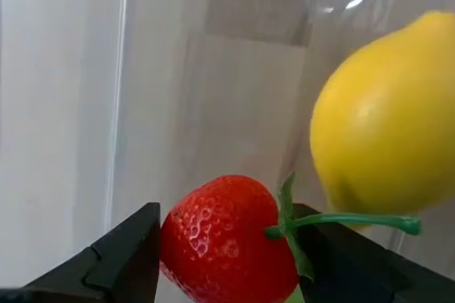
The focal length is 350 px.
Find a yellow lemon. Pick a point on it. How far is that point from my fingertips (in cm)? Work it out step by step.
Where the fingertips would meet: pixel (233, 223), depth ≈ 11.0 cm
Yellow lemon: pixel (404, 115), depth ≈ 7.7 cm
Forward = object depth − fingertip depth = 7.7 − 11.0 = -3.3 cm
Right of the fingertips ≈ 3.5 cm
Down from the fingertips ≈ -2.9 cm
Straight-line distance = √(forward² + right² + down²) = √((-3.3)² + 3.5² + (-2.9)²) = 5.6 cm
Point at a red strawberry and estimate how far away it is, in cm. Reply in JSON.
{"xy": [220, 250], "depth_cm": 8.5}
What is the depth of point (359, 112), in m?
0.082
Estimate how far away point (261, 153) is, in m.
0.135
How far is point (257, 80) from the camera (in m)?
0.130
